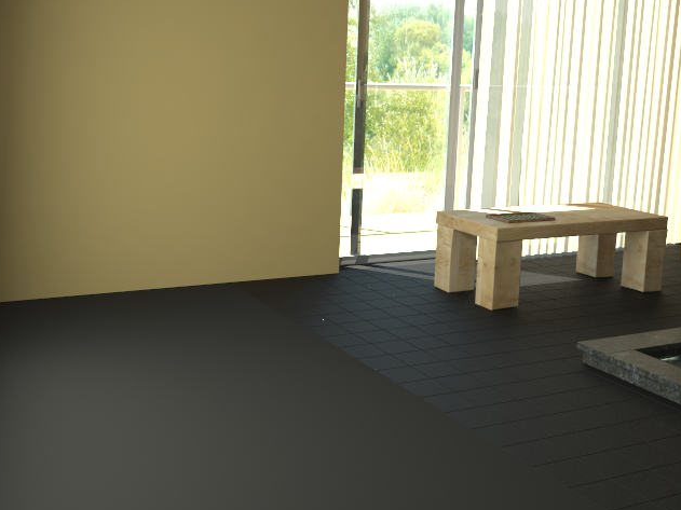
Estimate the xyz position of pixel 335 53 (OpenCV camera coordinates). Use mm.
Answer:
(-28, -1059, 4974)

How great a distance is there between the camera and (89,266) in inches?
181

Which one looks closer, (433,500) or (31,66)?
(433,500)

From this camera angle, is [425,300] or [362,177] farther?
[362,177]

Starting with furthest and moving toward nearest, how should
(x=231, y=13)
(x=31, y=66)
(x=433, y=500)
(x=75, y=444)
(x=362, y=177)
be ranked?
(x=362, y=177), (x=231, y=13), (x=31, y=66), (x=75, y=444), (x=433, y=500)

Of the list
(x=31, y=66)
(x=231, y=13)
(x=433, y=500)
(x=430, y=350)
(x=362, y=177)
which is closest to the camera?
(x=433, y=500)

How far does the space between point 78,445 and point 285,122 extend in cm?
244

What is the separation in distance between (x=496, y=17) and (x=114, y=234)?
2456 millimetres

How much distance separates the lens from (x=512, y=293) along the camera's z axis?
15.2ft

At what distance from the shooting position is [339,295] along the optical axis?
15.6 ft

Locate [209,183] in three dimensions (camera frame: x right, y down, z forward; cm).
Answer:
(-66, -36, 479)

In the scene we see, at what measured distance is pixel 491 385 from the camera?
355 cm

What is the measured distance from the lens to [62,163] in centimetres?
443

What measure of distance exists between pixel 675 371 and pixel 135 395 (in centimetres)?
194

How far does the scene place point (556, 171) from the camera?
577cm

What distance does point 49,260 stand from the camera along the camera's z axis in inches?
177

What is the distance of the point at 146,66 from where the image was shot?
4518mm

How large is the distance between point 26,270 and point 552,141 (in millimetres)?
3110

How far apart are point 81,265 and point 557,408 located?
93.8 inches

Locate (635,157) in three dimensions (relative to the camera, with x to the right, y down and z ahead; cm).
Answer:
(187, -62, 605)

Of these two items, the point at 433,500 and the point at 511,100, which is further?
the point at 511,100

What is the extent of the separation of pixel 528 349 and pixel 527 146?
1.98 m

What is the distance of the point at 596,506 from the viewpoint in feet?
8.64
